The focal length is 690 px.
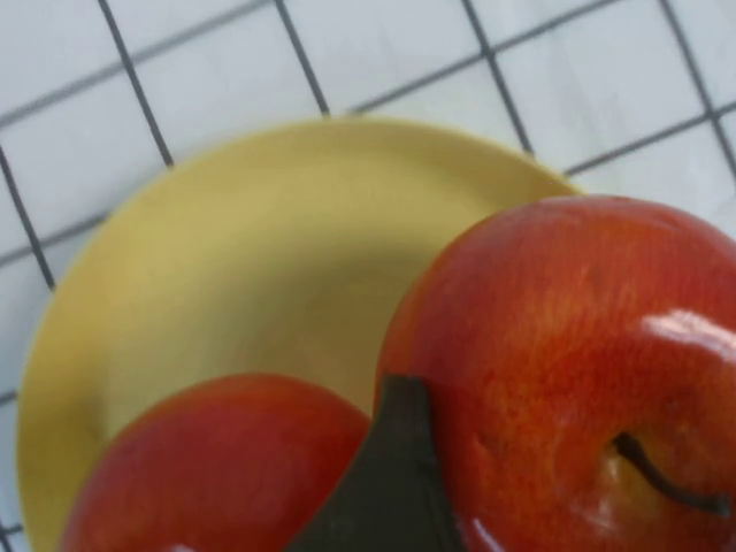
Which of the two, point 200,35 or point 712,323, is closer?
point 712,323

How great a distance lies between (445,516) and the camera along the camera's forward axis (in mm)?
70

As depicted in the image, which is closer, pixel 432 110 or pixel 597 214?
pixel 597 214

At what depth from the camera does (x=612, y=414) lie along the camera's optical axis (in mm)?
99

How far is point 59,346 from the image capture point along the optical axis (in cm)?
20.1

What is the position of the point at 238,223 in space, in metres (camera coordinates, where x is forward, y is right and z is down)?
(0.205, -0.037, -0.018)

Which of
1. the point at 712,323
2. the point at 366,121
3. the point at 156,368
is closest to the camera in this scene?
the point at 712,323

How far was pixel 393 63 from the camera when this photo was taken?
201 millimetres

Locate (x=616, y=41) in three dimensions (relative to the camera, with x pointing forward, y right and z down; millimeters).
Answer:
(192, 69, -67)

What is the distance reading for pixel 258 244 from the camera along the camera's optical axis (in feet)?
0.67

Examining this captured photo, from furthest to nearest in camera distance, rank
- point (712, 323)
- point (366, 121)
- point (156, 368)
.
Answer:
1. point (156, 368)
2. point (366, 121)
3. point (712, 323)

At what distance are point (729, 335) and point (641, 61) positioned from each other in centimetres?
11.9

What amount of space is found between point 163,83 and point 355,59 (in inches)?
2.32

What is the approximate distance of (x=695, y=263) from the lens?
0.10 m

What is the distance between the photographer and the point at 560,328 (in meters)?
0.10

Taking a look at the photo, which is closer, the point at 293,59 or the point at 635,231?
the point at 635,231

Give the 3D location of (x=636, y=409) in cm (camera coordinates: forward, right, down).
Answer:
(9.9, 3.9, 1.8)

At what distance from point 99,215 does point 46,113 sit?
3.6cm

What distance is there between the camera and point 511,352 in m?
0.10

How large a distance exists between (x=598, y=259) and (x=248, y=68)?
0.14 m

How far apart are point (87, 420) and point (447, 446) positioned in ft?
0.47

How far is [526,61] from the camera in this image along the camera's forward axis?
19.6cm
